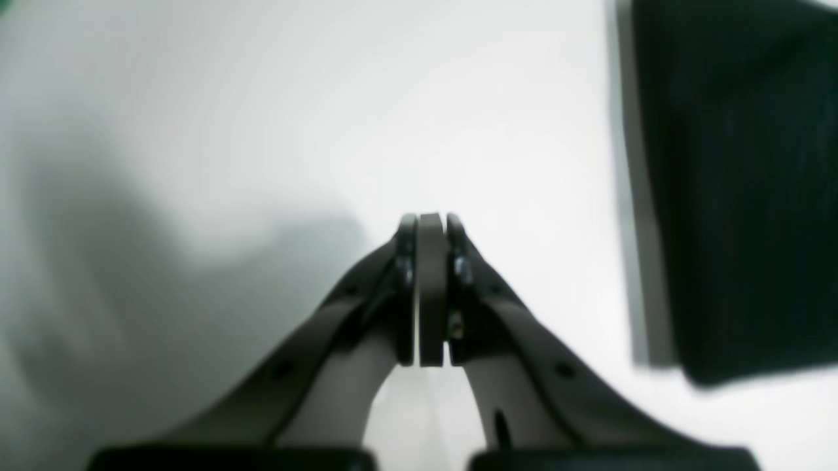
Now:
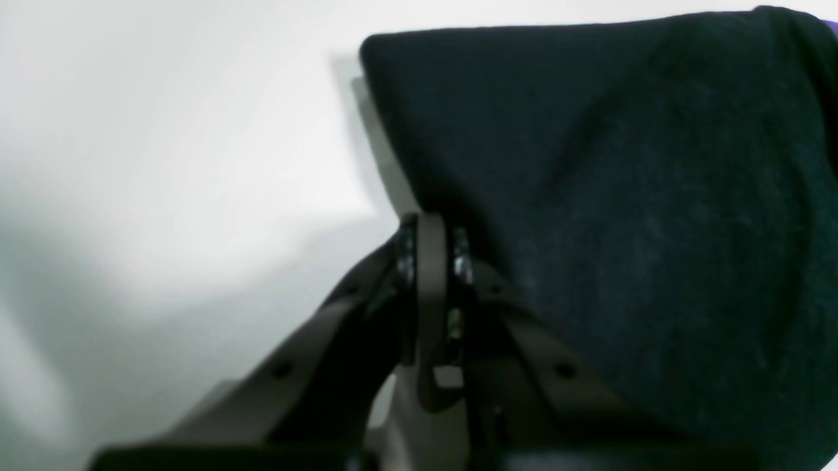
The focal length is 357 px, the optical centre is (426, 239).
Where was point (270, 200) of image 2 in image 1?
[554, 73]
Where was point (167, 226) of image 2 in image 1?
[490, 82]
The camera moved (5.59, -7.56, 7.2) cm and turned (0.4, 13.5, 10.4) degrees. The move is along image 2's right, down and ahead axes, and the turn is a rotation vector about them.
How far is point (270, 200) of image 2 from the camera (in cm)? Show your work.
Same point in image 1: (554, 73)
Lens distortion: small
Corrected for the turn = (554, 73) rotated by (-0.4, -13.5, -10.4) degrees = (435, 71)
Shift in x = 435 - 270 = 165 px
Pixels from centre = 435 - 426 = 9 px
Depth = (focal length × move right - pixels from centre × move ahead) / shift = (357 × 5.59 - 9 × 7.2) / 165 = (1995.63 - 64.8) / 165 = 1930.83 / 165 = 11.7 cm
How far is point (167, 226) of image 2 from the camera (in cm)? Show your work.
Same point in image 1: (490, 82)
Lens distortion: small
Corrected for the turn = (490, 82) rotated by (-0.4, -13.5, -10.4) degrees = (377, 84)
Shift in x = 377 - 167 = 210 px
Pixels from centre = 377 - 426 = -49 px
Depth = (focal length × move right - pixels from centre × move ahead) / shift = (357 × 5.59 - (-49) × 7.2) / 210 = (1995.63 - (-352.8)) / 210 = 2348.43 / 210 = 11.2 cm
